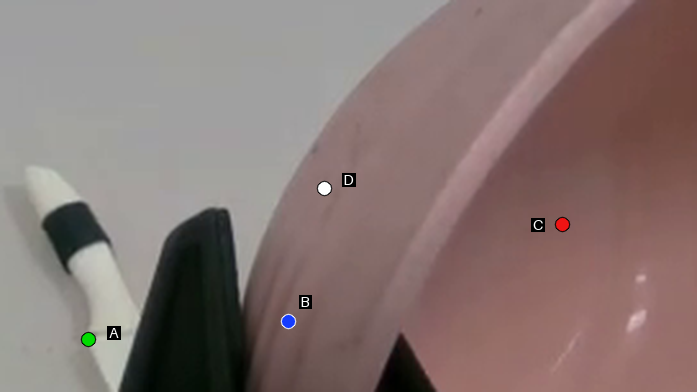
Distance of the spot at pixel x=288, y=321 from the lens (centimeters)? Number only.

8.6

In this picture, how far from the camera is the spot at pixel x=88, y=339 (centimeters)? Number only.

32.9

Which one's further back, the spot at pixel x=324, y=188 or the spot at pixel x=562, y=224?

spot at pixel x=562, y=224

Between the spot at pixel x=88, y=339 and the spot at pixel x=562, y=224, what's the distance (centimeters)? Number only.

23.3

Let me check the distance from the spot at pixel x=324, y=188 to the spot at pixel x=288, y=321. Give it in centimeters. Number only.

1.6

